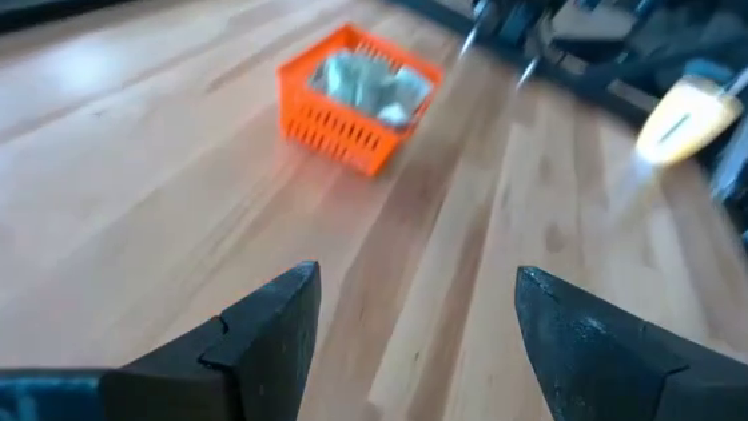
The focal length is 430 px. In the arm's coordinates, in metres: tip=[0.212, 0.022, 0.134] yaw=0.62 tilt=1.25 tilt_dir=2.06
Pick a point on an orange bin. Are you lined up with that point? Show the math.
Orange bin: pixel (345, 134)
Spot straight below the gripper: below the image
Gap right in the image ≈ -0.009 m
Gap up in the image ≈ 0.234 m
Image right, in the arm's axes = (cos(yaw), sin(yaw)) = (cos(0.62), sin(0.62)) = (0.814, 0.581)
Image up, in the arm's axes = (-sin(yaw), cos(yaw)) = (-0.581, 0.814)
Move = gap right × image right + gap up × image up = -0.009 × (0.814, 0.581) + 0.234 × (-0.581, 0.814) = (-0.143, 0.185) m
New position = tip + move = (0.212, 0.022) + (-0.143, 0.185) = (0.069, 0.207) m
Distance to move = √((-0.143)² + 0.185²) = 0.234 m
Lined up (within 0.02 m)? 0.234 ≥ 0.02, so no
